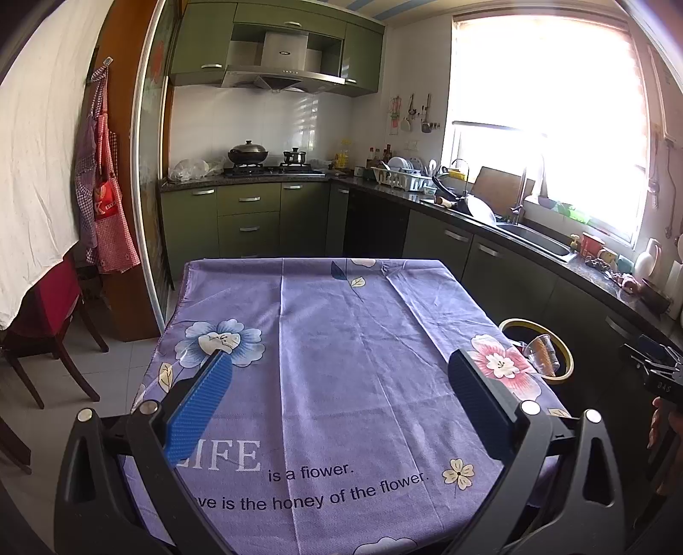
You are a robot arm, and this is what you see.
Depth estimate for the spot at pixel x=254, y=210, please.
Measured from the camera, the spot at pixel x=254, y=210 is 176.1 cm away.
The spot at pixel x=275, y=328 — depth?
The distance from the camera to the spot at pixel x=275, y=328 is 40.9 cm.
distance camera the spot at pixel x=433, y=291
The depth of the spot at pixel x=433, y=291 is 57.1 cm.
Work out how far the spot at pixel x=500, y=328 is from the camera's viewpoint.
The z-distance from the camera to the spot at pixel x=500, y=328 is 53.2 cm.
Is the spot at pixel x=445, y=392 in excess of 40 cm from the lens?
No.
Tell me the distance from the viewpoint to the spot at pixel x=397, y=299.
Measured from the camera, the spot at pixel x=397, y=299 is 52.7 cm away.
